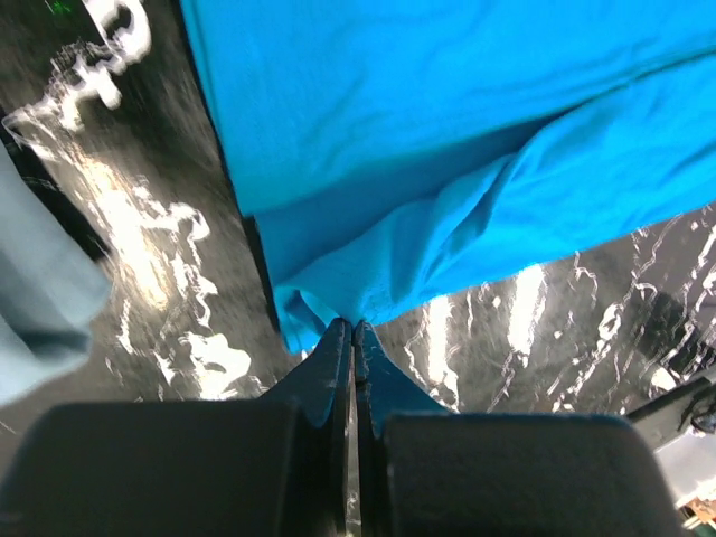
Can you tell how far the point at (570, 385) is from the camera (cm)?
Answer: From the viewpoint of this photo, the point at (570, 385) is 39.8 centimetres away.
What distance separates the point at (110, 359) from the camera (cm)?
Answer: The distance from the camera to the point at (110, 359) is 19.0 centimetres.
For this image, determine the depth of the point at (672, 338). Use cm.
Answer: Measured from the camera, the point at (672, 338) is 44.1 centimetres away.
